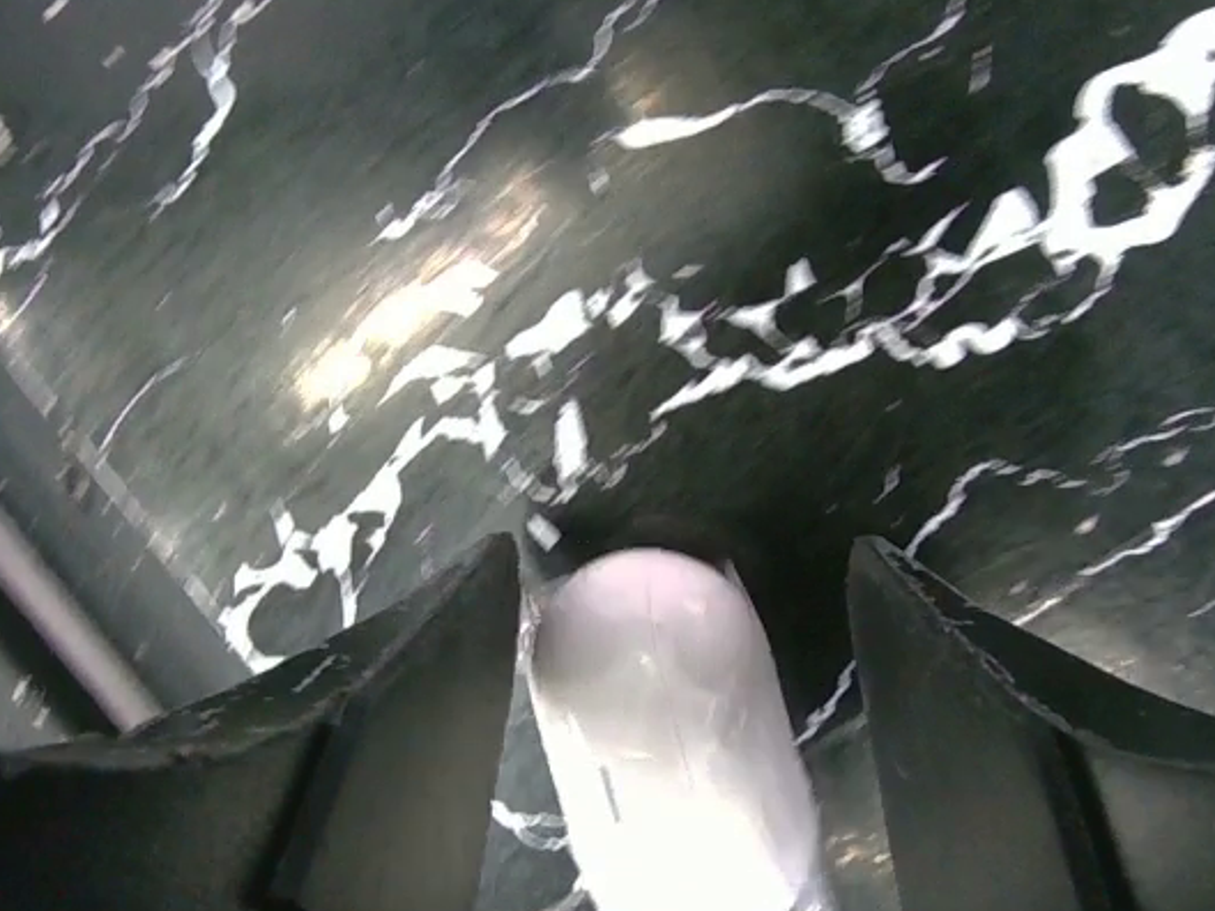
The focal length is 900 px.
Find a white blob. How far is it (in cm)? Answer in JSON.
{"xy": [656, 695], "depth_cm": 13.3}
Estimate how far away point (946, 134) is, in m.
0.141
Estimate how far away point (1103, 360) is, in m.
0.142
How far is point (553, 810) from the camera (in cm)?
16.7
